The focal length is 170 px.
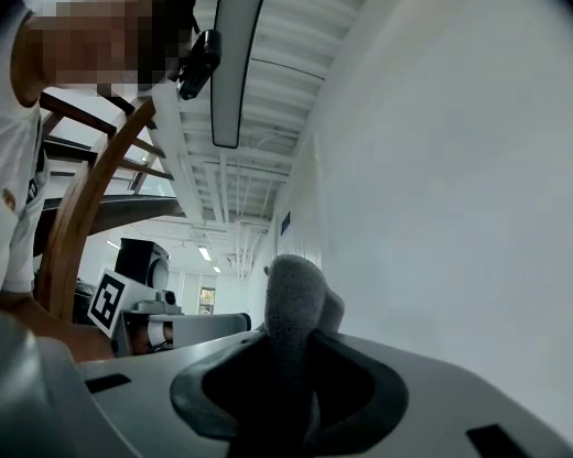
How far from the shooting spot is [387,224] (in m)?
0.39

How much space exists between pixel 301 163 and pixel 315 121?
0.33 m

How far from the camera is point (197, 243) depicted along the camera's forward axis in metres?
3.78

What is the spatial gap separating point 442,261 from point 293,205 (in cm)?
116.4

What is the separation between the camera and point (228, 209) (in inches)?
90.35

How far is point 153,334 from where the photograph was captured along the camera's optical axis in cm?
12.8

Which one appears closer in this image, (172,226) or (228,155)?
(228,155)

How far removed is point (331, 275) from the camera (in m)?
0.62

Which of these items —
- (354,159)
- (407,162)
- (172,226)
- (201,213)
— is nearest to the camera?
(407,162)

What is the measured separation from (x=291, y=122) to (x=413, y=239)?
1.50 metres

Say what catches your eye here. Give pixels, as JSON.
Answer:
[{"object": "cloth", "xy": [293, 296]}]

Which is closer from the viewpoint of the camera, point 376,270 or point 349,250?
point 376,270

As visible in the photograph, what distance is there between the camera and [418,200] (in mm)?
310

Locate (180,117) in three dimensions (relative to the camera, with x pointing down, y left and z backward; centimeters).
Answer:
(-107.9, 99.2, -129.5)

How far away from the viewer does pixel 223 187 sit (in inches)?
71.48

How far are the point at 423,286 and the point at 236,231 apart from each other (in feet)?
9.16

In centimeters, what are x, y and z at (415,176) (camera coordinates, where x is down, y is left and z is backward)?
(-12.7, -29.4, -32.2)

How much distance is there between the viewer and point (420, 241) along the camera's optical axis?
29.2cm
